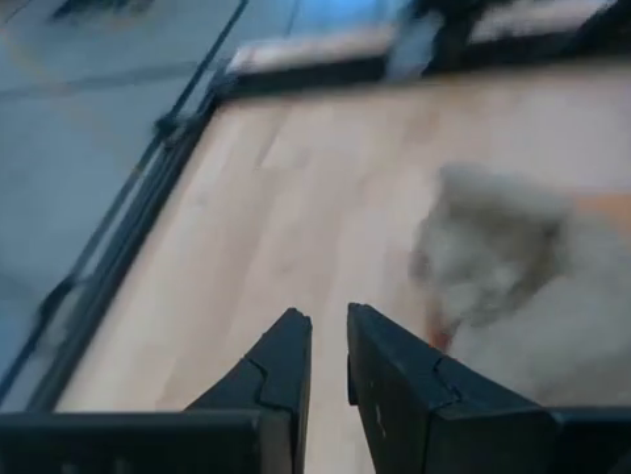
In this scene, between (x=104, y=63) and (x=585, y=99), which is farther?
(x=104, y=63)

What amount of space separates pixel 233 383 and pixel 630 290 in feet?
0.692

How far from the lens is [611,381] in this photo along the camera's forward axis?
0.211 metres

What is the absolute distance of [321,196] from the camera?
50.2cm

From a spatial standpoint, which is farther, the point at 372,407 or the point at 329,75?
the point at 329,75

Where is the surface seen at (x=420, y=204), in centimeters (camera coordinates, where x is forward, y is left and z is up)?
(45.8, -10.9, 3.4)

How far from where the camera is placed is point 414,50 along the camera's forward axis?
61.0 centimetres

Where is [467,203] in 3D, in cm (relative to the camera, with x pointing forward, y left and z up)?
(27.9, -9.6, 2.1)

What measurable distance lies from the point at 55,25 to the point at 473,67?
483.9 centimetres

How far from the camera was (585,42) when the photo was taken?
20.75 inches

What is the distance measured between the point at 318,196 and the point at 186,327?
0.209 meters

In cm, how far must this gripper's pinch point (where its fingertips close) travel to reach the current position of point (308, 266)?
33.2

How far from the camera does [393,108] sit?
1.873 ft

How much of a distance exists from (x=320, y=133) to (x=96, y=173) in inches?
81.50

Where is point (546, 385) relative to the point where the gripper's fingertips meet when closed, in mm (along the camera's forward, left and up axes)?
(96, -106, -49)

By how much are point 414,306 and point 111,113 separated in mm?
2784

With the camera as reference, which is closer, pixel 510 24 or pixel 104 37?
pixel 510 24

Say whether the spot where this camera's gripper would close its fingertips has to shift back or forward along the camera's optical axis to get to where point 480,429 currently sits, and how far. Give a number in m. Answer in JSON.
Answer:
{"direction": "back", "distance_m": 0.062}

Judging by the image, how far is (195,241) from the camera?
50.2 cm

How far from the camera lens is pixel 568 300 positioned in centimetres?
20.6

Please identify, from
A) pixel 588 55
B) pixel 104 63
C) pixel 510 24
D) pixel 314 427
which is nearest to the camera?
pixel 314 427

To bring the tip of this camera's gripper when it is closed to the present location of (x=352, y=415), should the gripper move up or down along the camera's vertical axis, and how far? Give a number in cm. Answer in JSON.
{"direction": "down", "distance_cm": 12.1}

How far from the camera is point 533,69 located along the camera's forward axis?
0.552 metres

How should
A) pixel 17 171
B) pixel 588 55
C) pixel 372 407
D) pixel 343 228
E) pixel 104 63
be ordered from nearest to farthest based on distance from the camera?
pixel 372 407 → pixel 343 228 → pixel 588 55 → pixel 17 171 → pixel 104 63

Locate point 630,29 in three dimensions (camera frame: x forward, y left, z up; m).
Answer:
(0.527, -0.369, 0.243)

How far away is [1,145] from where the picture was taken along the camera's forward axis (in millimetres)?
2740

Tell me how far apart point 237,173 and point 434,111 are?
265 millimetres
